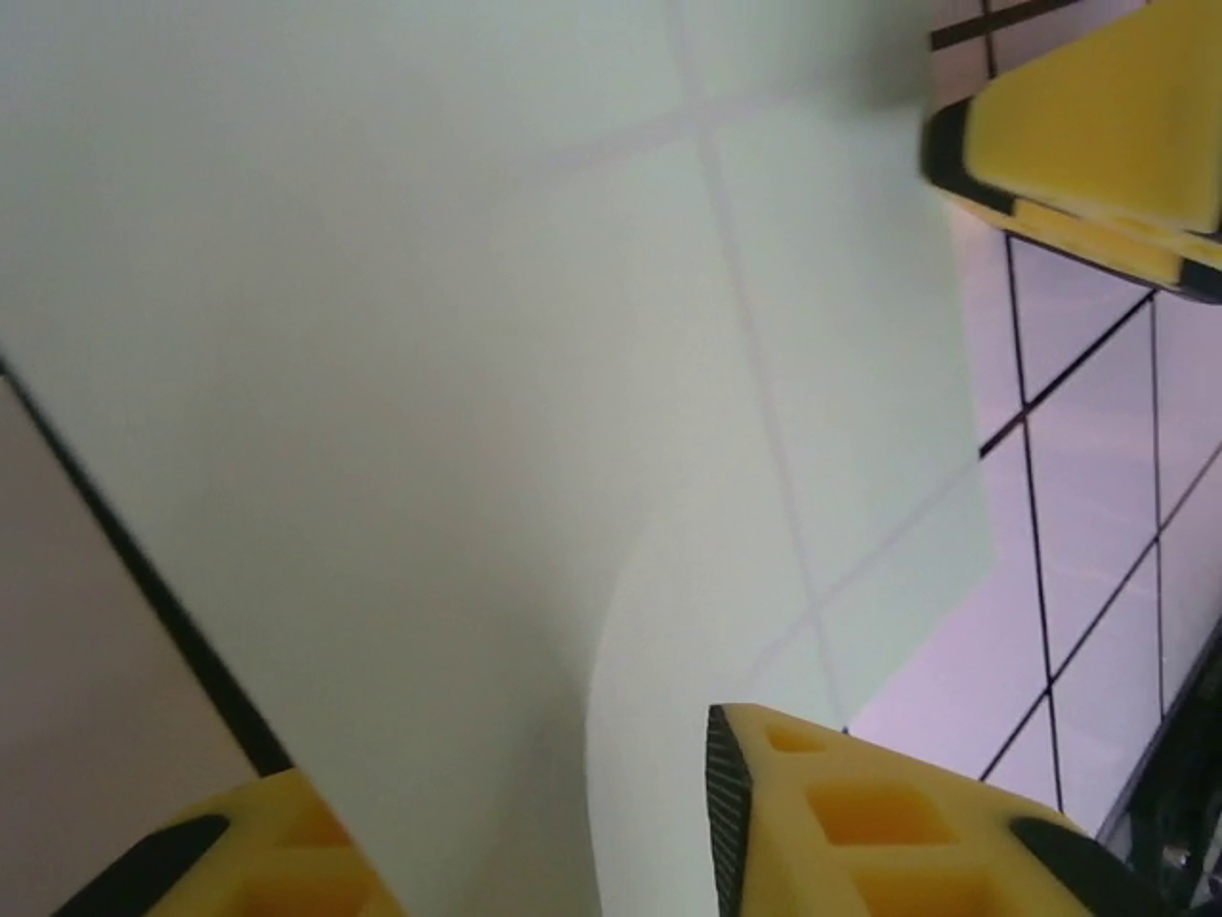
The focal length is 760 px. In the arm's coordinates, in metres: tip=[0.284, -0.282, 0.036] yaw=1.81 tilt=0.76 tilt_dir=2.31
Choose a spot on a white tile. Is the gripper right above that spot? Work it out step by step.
White tile: at (1093, 430)
Where the gripper would land: (504, 671)
Gap right in the picture ≈ 0.219 m
Gap up in the picture ≈ 0.026 m
Picture right, in the arm's axes = (cos(yaw), sin(yaw)) = (cos(1.81), sin(1.81)) = (-0.237, 0.972)
Picture up, in the arm's axes = (-sin(yaw), cos(yaw)) = (-0.972, -0.237)
Move = gap right × picture right + gap up × picture up = 0.219 × (-0.237, 0.972) + 0.026 × (-0.972, -0.237) = (-0.077, 0.207) m
New position = tip + move = (0.284, -0.282) + (-0.077, 0.207) = (0.207, -0.075) m
Length of the move = √((-0.077)² + 0.207²) = 0.221 m
Lined up (within 0.02 m)? 0.221 ≥ 0.02, so no
